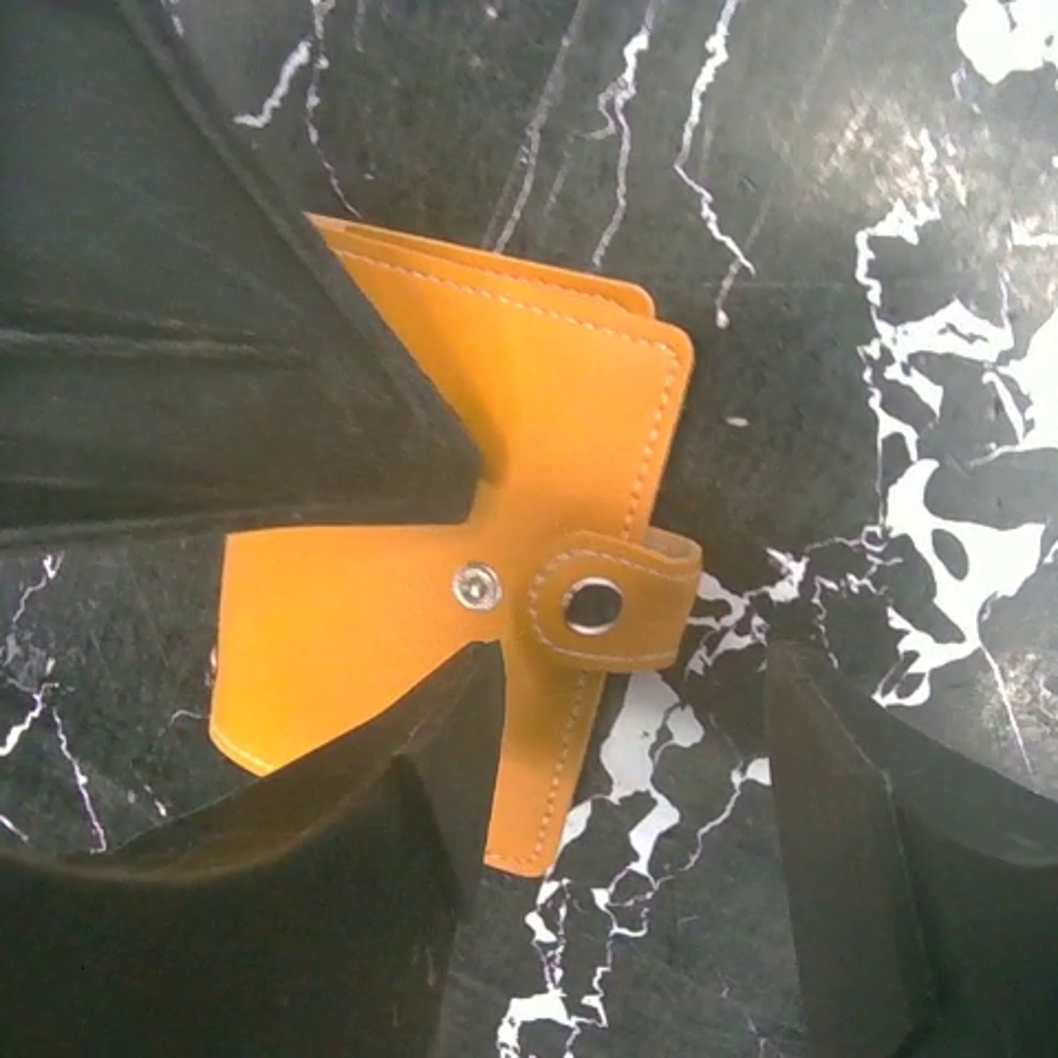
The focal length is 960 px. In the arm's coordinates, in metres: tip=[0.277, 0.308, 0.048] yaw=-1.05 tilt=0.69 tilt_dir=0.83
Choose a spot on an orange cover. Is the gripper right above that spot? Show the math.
Orange cover: pixel (543, 347)
Where the gripper would land: (653, 633)
Gap right in the picture ≈ -0.017 m
Gap up in the picture ≈ 0.048 m
Picture right, in the arm's axes = (cos(yaw), sin(yaw)) = (cos(-1.05), sin(-1.05)) = (0.498, -0.867)
Picture up, in the arm's axes = (-sin(yaw), cos(yaw)) = (0.867, 0.498)
Move = gap right · picture right + gap up · picture up = -0.017 · (0.498, -0.867) + 0.048 · (0.867, 0.498) = (0.033, 0.039) m
New position = tip + move = (0.277, 0.308) + (0.033, 0.039) = (0.310, 0.347) m
Distance to move = √(0.033² + 0.039²) = 0.051 m
Lined up (within 0.02 m)? 0.051 ≥ 0.02, so no
